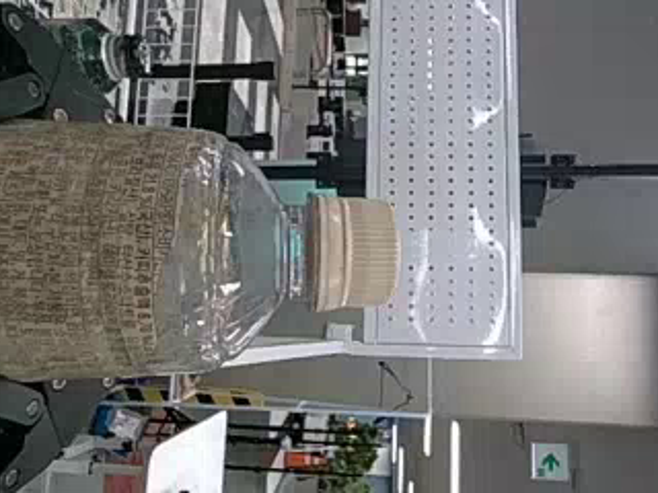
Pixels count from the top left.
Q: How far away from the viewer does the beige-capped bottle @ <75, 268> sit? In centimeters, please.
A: Maybe 8.9 cm.
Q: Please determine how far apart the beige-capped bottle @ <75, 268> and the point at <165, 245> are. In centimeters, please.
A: Approximately 1.9 cm.
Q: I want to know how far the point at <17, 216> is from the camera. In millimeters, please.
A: Roughly 89 mm from the viewpoint.
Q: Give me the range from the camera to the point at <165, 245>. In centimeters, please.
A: The point at <165, 245> sits about 9.2 cm away.
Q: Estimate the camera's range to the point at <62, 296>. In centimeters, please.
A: It's roughly 9.0 cm from the lens.
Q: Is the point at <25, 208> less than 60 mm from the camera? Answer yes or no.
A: No.
